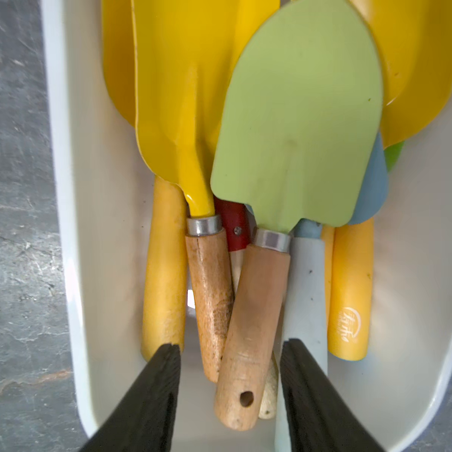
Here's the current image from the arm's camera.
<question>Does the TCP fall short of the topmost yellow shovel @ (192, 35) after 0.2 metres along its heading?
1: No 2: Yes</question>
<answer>1</answer>
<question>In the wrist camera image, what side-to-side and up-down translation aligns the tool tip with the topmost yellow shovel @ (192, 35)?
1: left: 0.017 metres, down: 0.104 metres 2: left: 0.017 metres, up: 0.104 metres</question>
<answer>2</answer>
